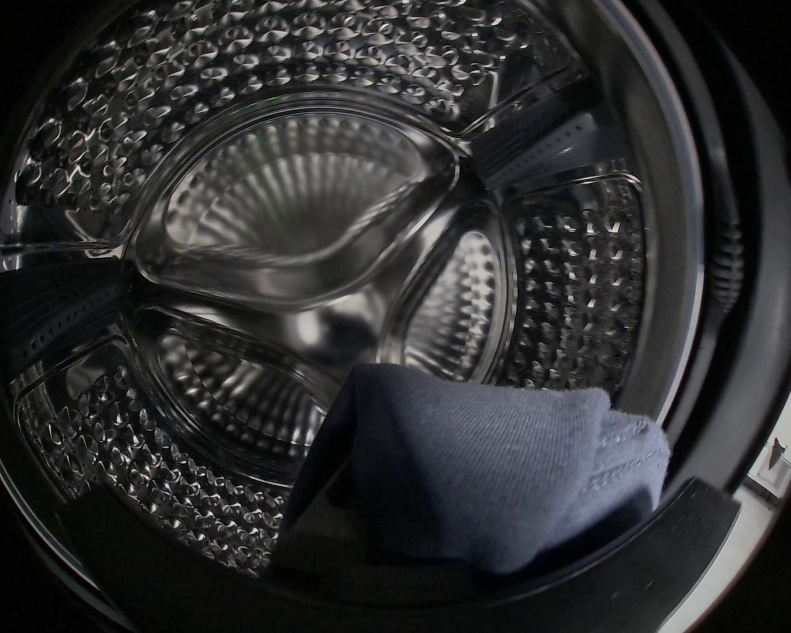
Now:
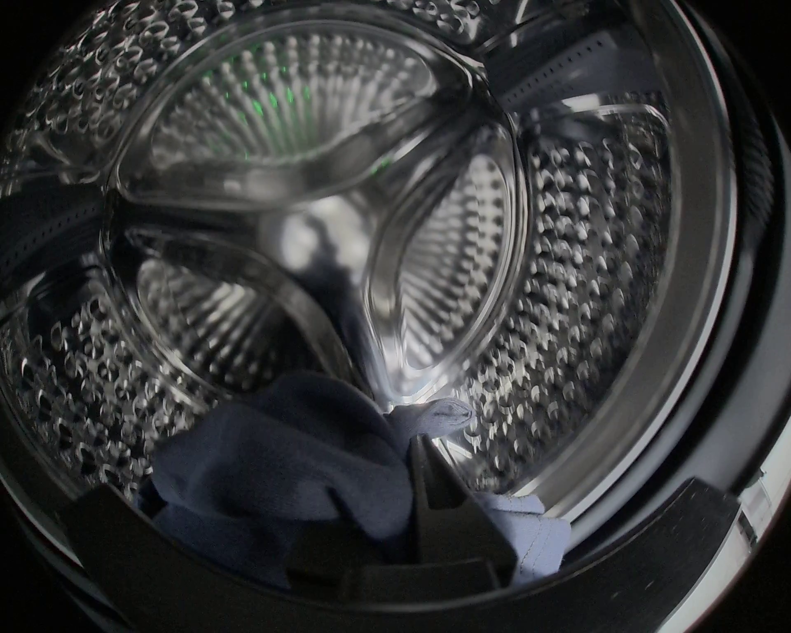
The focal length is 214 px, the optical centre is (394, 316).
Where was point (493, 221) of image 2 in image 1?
[486, 297]
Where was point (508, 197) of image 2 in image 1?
[498, 274]
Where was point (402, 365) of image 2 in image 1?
hidden
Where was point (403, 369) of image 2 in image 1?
hidden
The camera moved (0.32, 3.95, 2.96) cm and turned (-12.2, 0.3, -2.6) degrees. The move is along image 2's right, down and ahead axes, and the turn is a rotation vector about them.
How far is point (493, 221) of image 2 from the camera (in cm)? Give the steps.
Same point in image 1: (486, 297)
Lens distortion: too large to triangulate
Estimated depth: about 23.3 cm
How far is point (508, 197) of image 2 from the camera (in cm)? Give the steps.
Same point in image 1: (498, 274)
Lens distortion: too large to triangulate
Estimated depth: about 21.6 cm
